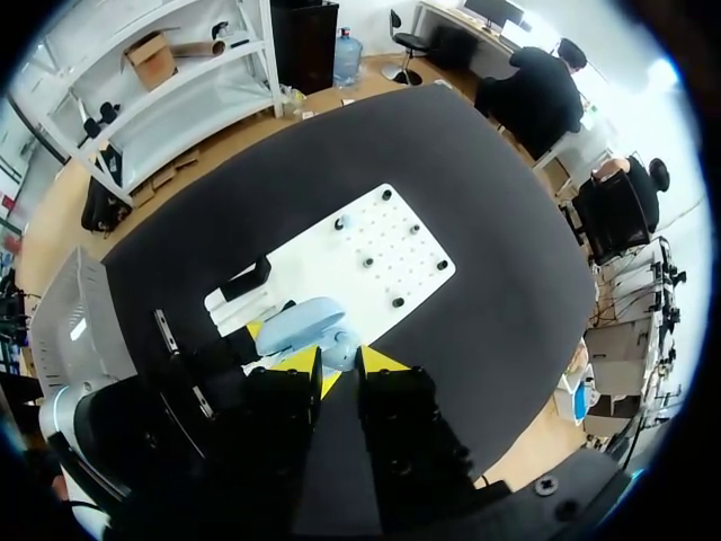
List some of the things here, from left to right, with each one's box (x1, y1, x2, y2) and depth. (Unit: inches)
1. white metal shelf: [119, 80, 274, 192], 41.2 in
2. white perforated board: [205, 184, 455, 345], 11.7 in

